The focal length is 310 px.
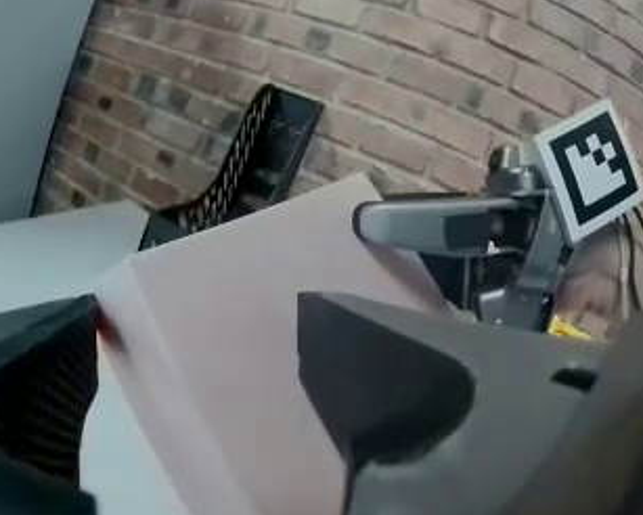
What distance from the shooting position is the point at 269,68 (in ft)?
1.480

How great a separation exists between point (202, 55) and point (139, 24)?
166 mm

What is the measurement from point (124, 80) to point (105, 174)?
0.671 ft

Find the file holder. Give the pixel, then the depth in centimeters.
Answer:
(252, 158), 49.4 centimeters

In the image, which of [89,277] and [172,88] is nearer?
[89,277]

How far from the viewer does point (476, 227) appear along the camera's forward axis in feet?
0.625

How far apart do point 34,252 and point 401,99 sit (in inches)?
21.99

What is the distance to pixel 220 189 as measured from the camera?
42.4 cm

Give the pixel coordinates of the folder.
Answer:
(231,319)

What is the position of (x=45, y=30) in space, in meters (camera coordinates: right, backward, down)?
(-0.432, -0.284, -0.353)

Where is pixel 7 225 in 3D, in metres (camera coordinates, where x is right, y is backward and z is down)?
(-0.387, -0.276, -0.009)

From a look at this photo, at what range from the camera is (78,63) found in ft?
1.448

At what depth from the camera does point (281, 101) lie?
465 millimetres

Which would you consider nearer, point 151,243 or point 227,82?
point 151,243

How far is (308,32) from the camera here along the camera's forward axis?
1.415 ft

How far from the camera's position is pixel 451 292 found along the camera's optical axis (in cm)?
26.5

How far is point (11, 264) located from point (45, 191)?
45.5cm

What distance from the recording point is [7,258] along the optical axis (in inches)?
9.76

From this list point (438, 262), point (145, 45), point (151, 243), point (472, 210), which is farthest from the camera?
point (145, 45)
